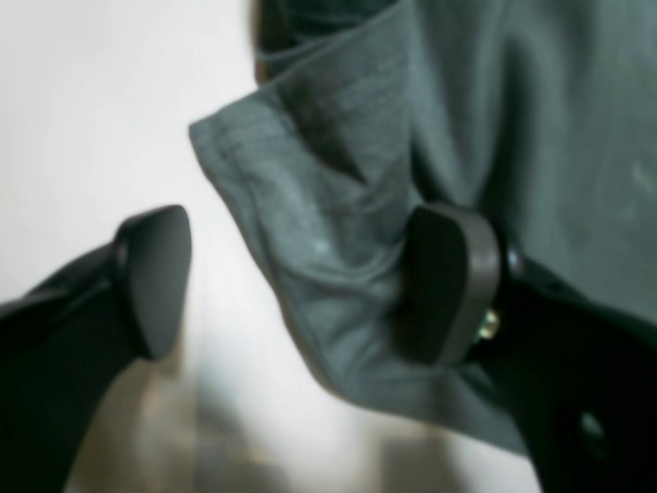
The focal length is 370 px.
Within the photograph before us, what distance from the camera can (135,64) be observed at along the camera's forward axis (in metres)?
0.112

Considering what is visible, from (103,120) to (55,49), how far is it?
26 millimetres

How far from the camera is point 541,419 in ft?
0.238

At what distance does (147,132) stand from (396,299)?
9.4cm

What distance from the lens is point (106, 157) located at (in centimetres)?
11.7

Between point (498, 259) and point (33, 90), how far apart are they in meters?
0.145

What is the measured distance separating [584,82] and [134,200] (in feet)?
0.504

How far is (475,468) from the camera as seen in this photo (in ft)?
0.443

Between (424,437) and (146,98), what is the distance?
0.487 ft

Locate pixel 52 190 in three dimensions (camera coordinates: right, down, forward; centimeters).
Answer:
(-9.4, -1.9, 12.0)

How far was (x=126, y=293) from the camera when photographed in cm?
7.3

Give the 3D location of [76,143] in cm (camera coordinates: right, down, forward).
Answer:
(-8.3, -3.4, 11.7)

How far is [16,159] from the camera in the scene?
0.119 m

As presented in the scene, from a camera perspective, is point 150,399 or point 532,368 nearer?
point 532,368

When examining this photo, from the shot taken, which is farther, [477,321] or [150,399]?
[150,399]

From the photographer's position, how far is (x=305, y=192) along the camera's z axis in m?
0.106

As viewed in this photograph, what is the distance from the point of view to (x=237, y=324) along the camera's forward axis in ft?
0.425

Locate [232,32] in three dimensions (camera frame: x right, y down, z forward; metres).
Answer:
(-0.030, -0.067, 0.115)

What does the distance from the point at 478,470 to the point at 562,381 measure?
3.48 inches

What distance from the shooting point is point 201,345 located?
0.131 metres
